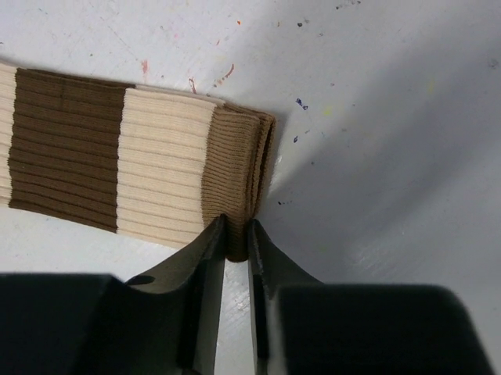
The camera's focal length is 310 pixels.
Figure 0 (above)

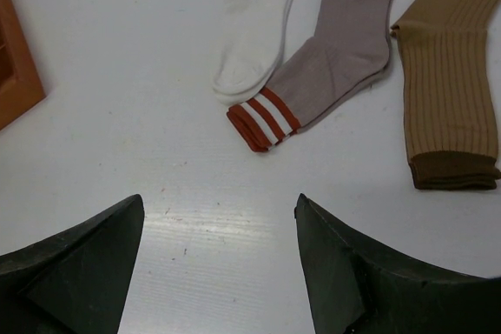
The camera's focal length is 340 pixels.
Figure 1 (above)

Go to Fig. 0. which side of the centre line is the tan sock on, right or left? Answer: left
